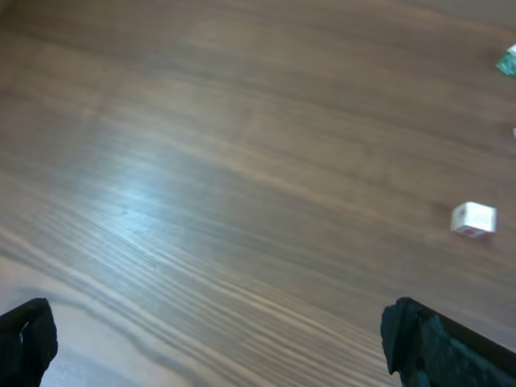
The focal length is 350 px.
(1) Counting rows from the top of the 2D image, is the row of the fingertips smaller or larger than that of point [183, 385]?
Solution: smaller
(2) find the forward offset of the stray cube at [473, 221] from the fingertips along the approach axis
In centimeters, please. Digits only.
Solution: 27.0
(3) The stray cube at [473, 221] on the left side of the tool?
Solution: no
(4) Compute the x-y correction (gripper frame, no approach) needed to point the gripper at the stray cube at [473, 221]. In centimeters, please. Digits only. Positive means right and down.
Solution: [28.5, 12.9]
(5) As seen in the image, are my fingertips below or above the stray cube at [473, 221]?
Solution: below
